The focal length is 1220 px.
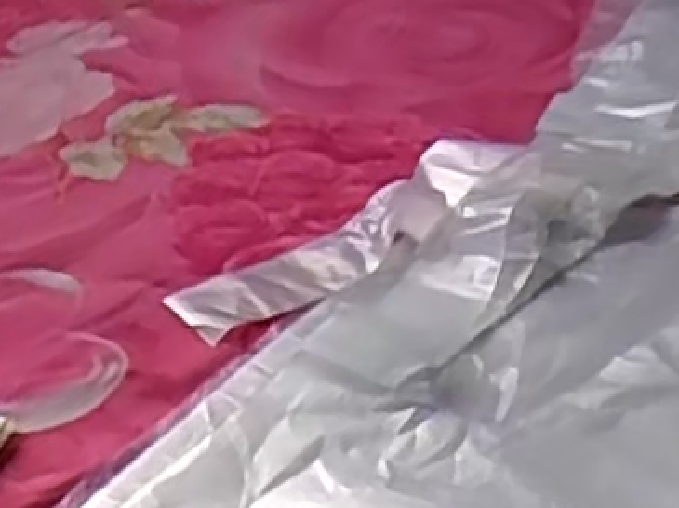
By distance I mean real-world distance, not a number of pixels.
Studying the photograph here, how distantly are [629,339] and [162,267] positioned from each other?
0.223m

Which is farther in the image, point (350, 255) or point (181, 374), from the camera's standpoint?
point (350, 255)

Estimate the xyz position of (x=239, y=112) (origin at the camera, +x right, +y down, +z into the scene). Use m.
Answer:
(-0.061, -0.085, 0.737)

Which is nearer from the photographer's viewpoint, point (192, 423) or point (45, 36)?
point (192, 423)

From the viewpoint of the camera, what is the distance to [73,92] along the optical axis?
77.2 centimetres

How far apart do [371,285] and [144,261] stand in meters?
0.117

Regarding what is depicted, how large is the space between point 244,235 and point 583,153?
0.186 metres

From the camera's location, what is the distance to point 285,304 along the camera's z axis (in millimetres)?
563

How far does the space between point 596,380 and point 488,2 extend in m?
0.412

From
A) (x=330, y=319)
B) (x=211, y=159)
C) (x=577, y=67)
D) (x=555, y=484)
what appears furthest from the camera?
(x=577, y=67)

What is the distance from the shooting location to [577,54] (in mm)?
774

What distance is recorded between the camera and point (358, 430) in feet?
1.586

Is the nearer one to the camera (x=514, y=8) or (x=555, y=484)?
(x=555, y=484)

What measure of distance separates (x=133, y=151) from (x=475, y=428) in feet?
1.034

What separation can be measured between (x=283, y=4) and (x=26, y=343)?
38.7 cm

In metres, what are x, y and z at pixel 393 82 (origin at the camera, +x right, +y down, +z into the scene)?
(0.033, -0.106, 0.765)

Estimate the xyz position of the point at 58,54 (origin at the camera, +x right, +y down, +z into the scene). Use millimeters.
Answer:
(-191, -136, 824)

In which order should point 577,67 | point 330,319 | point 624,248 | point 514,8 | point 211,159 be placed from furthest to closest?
point 514,8 → point 577,67 → point 211,159 → point 624,248 → point 330,319

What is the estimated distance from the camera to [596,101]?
0.717 meters

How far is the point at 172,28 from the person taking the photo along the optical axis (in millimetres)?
853

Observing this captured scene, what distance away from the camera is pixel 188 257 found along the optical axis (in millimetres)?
605

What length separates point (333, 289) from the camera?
22.42 inches

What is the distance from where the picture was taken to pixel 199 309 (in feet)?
1.848
